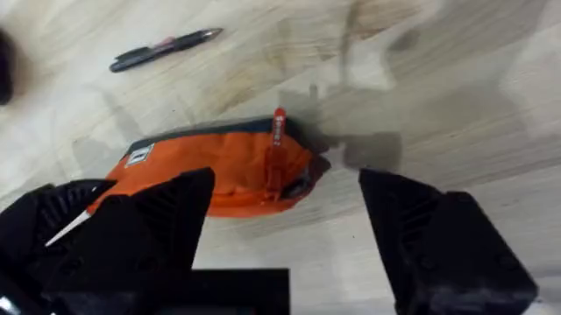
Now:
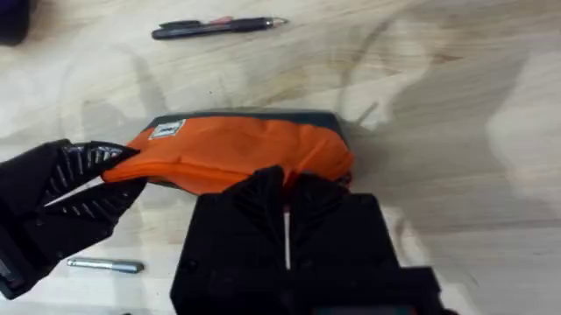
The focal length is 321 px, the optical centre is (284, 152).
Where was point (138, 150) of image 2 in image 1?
[116, 181]
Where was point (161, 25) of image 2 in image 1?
[116, 58]
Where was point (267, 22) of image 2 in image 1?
[204, 34]
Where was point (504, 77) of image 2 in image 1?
[430, 38]
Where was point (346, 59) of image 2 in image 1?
[282, 54]
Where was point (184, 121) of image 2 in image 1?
[153, 145]
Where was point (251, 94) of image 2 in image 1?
[208, 104]
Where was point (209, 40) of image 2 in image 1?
[161, 62]
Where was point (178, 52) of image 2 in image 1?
[137, 80]
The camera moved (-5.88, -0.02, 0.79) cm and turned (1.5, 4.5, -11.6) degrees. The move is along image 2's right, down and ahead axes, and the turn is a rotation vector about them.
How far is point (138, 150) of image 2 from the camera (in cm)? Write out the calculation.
Same point in image 1: (116, 181)
Lens distortion: small
Corrected for the turn = (116, 181) rotated by (-1.5, -4.5, 11.6) degrees = (79, 152)
Parallax in x = 79 - 138 = -59 px
Pixels from centre = 79 - 284 = -205 px
Depth = (focal length * move right - pixels from centre * move ahead) / parallax = (321 * (-5.88) - (-205) * 0.79) / (-59) = (-1887.48 - (-161.95)) / (-59) = -1725.53 / (-59) = 29.2 cm
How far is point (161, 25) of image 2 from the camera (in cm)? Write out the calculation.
Same point in image 1: (116, 58)
Lens distortion: small
Corrected for the turn = (116, 58) rotated by (-1.5, -4.5, 11.6) degrees = (107, 28)
Parallax in x = 107 - 161 = -54 px
Pixels from centre = 107 - 284 = -177 px
Depth = (focal length * move right - pixels from centre * move ahead) / parallax = (321 * (-5.88) - (-177) * 0.79) / (-54) = (-1887.48 - (-139.83)) / (-54) = -1747.65 / (-54) = 32.4 cm
